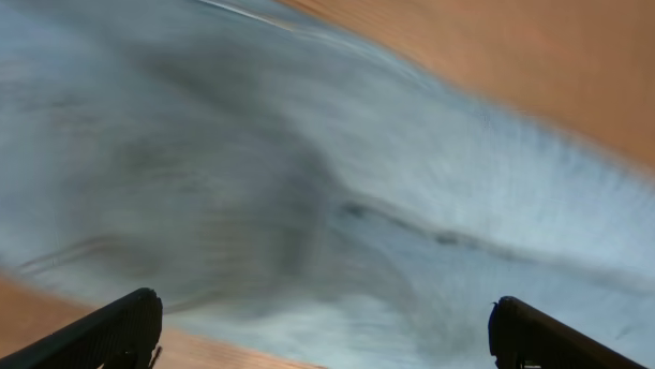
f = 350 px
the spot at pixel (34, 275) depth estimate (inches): 9.4
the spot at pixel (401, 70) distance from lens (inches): 9.7
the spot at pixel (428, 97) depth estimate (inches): 9.9
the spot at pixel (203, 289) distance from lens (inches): 10.1
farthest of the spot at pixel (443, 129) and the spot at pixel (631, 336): spot at pixel (631, 336)
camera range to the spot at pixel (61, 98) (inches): 8.8
